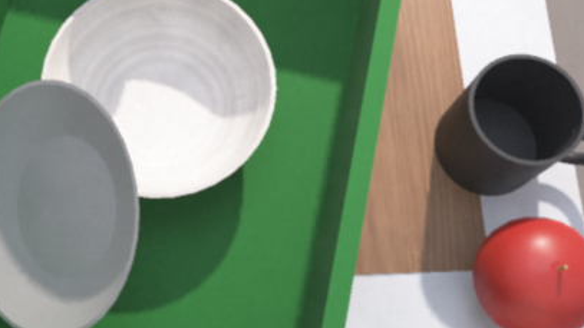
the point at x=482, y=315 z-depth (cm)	66
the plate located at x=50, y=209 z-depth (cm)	59
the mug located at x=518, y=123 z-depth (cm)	70
